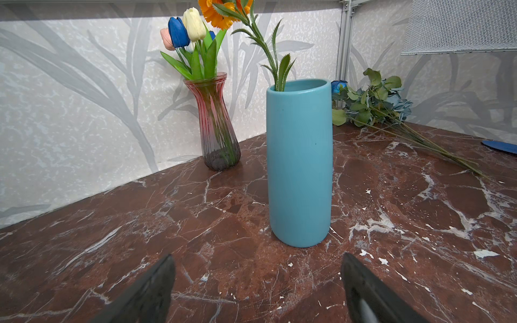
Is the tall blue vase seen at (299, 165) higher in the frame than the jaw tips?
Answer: yes
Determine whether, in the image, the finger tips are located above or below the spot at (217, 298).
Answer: above
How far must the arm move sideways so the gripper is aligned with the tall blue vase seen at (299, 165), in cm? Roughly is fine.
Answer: 5 to the right
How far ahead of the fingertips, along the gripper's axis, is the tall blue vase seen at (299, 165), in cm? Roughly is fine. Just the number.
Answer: 13
